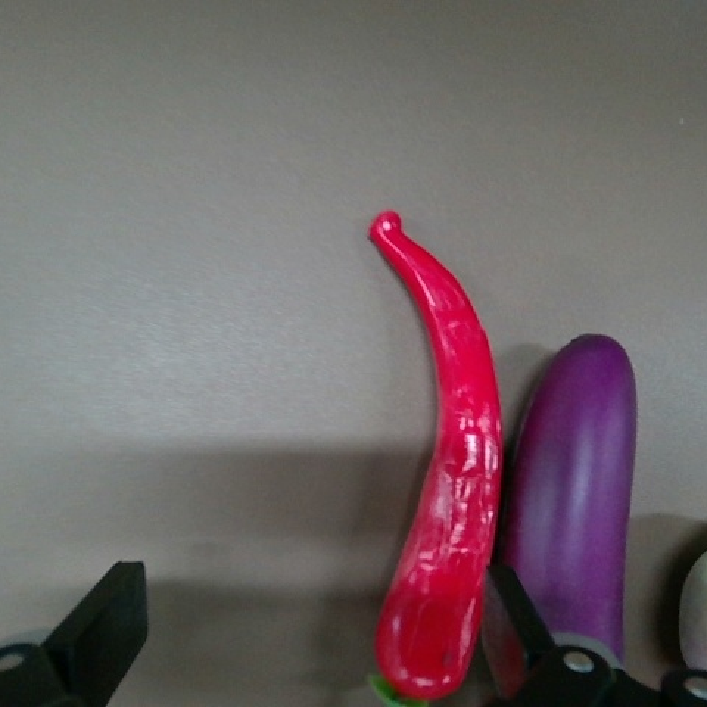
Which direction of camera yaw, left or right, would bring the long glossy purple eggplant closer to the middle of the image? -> Right
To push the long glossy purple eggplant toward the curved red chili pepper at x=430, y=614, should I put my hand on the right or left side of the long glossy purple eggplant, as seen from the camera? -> Right
